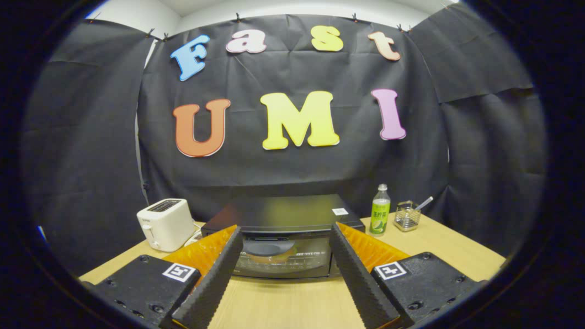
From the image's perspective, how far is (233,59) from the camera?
31.57 inches

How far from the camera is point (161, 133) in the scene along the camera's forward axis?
0.76 m

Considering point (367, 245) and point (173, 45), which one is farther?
point (173, 45)

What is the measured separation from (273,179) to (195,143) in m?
0.42

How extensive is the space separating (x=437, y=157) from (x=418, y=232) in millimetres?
602

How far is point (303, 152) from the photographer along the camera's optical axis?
78.5cm

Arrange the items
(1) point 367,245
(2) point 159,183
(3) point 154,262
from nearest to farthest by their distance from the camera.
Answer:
(3) point 154,262
(1) point 367,245
(2) point 159,183

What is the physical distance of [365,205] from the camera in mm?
801

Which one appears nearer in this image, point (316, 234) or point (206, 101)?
point (316, 234)

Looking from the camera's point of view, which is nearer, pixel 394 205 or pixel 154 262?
pixel 154 262

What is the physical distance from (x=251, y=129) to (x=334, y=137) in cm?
38.0

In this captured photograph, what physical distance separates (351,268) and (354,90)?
0.94 meters

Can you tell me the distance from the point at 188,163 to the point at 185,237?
0.41 meters

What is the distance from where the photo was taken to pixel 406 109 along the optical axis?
80.6 centimetres

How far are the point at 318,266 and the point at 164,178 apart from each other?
85.7 centimetres

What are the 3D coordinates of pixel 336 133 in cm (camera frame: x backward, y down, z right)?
(-80.1, -16.3, 20.4)

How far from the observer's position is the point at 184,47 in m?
0.79

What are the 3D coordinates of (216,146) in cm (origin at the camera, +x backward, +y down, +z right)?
(-77.3, -9.7, -34.9)

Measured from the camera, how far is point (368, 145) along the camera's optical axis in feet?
2.59

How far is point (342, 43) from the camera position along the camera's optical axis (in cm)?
81.5

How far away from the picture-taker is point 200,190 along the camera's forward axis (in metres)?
0.76

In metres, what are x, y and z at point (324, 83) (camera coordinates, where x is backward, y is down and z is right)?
(-0.825, -0.470, 0.165)

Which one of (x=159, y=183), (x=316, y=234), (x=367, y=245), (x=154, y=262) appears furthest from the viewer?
(x=159, y=183)
